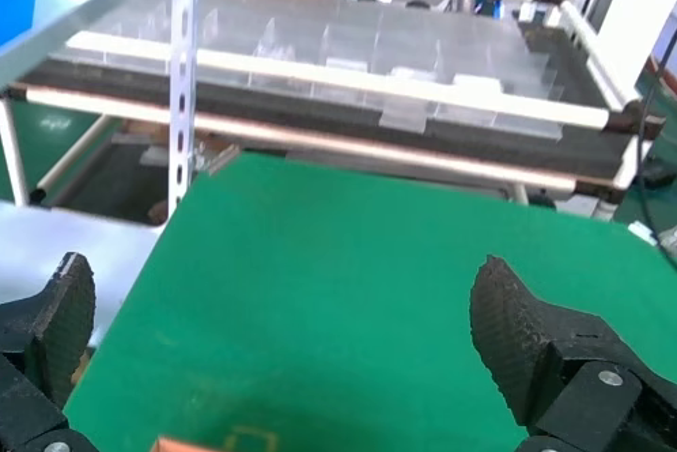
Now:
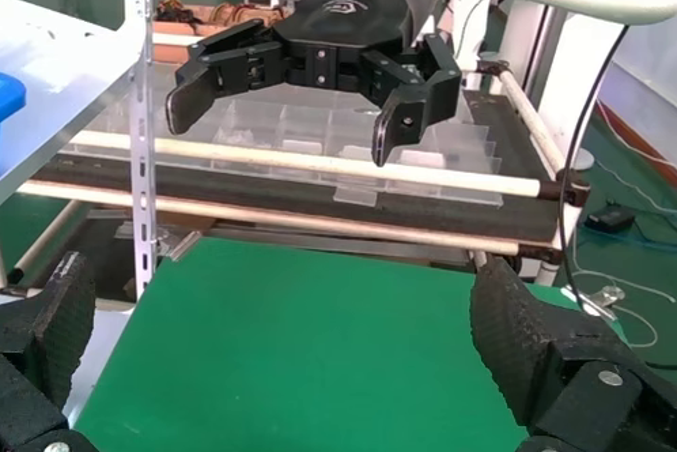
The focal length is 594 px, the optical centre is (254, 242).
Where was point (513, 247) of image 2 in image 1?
[569, 183]
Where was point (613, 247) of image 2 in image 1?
[652, 202]
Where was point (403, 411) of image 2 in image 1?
[455, 340]
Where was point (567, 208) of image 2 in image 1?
[635, 143]
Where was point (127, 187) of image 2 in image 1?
[161, 97]
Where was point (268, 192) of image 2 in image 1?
[308, 113]
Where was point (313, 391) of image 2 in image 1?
[359, 314]
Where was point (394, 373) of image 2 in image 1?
[446, 301]
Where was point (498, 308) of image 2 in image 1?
on the gripper
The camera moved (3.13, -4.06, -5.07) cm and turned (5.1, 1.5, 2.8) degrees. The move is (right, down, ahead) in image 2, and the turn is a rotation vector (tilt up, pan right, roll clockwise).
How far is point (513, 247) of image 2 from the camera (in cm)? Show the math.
Match in image 1: (569, 183)
Lens distortion: small
With the camera's turn undone = (569, 183) rotated by (-5.1, -1.5, -2.8) degrees = (546, 222)
Parallax in x = 546 - 513 = 33 px
Pixels from centre = 546 - 254 = 292 px
Depth = (focal length × move right - pixels from centre × move ahead) / parallax = (594 × 3.13 - 292 × (-5.07)) / 33 = (1859.22 - (-1480.44)) / 33 = 3339.66 / 33 = 101.2 cm
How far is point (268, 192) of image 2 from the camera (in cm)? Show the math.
Match in image 1: (308, 113)
Lens distortion: small
With the camera's turn undone = (308, 113) rotated by (-5.1, -1.5, -2.8) degrees = (287, 166)
Parallax in y = 166 - 192 = -26 px
Pixels from centre = 166 - 242 = -76 px
Depth = (focal length × move down - pixels from centre × move ahead) / parallax = (594 × (-4.06) - (-76) × (-5.07)) / (-26) = (-2411.64 - 385.32) / (-26) = -2796.96 / (-26) = 107.6 cm
